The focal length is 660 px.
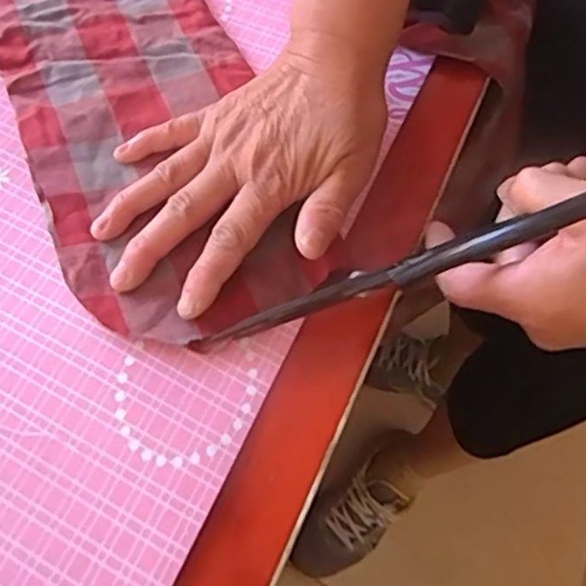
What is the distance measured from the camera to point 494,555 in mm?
1049

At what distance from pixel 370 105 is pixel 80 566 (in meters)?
0.24

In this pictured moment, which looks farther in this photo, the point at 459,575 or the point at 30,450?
the point at 459,575

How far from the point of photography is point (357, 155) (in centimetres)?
32.2

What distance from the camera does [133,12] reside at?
39.8cm

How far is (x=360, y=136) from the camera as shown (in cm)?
32.2

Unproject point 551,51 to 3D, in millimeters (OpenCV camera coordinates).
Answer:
(192, -182, 492)

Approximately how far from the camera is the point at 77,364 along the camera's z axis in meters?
0.31

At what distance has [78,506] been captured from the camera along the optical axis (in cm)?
28.6

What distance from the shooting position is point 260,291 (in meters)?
0.32

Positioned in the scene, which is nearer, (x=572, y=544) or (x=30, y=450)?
(x=30, y=450)

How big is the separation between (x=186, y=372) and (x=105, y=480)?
0.06 meters

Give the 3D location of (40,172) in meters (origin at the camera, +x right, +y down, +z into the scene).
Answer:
(-0.137, -0.065, 0.340)

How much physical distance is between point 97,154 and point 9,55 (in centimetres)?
9.3

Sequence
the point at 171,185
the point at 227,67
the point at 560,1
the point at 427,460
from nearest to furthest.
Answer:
the point at 171,185
the point at 227,67
the point at 560,1
the point at 427,460

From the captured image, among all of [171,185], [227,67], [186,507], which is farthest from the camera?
[227,67]

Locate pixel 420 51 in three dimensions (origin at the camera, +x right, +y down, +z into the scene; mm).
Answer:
(80, -154, 410)

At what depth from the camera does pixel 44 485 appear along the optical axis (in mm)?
287

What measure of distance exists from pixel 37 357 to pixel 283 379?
0.383 ft

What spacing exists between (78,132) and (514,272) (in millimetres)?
237

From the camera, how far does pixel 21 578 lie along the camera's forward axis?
0.27 metres

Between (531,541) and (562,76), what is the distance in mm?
781

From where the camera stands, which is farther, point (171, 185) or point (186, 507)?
point (171, 185)
